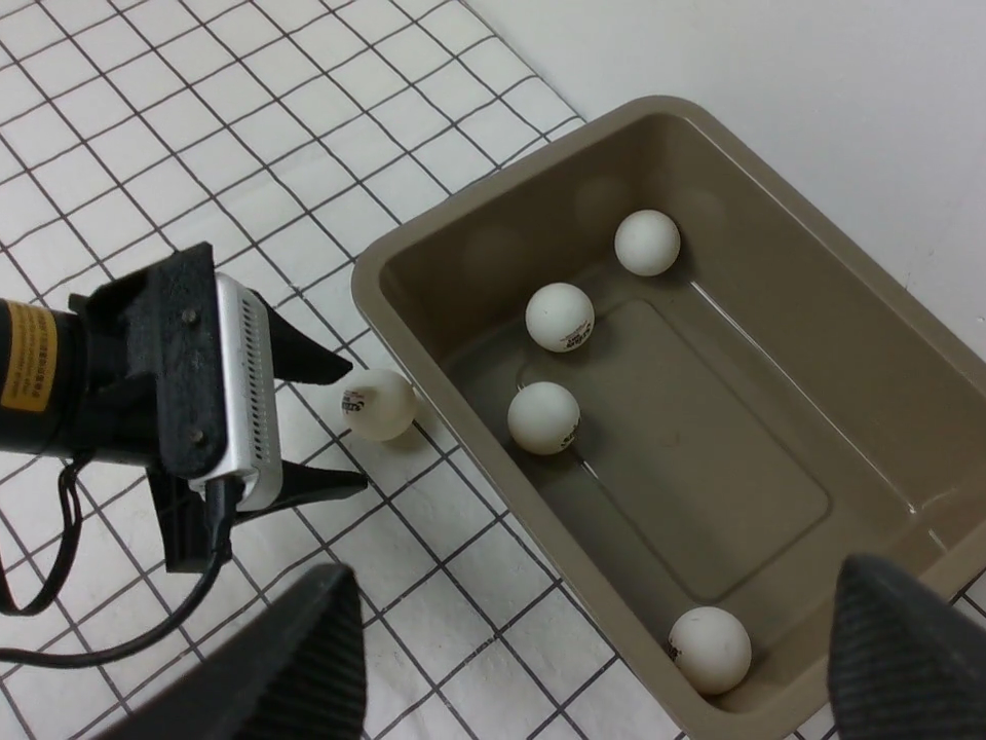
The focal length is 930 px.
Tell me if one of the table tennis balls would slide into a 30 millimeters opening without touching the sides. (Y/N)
N
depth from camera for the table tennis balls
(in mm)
533 millimeters
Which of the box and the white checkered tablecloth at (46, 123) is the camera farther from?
the white checkered tablecloth
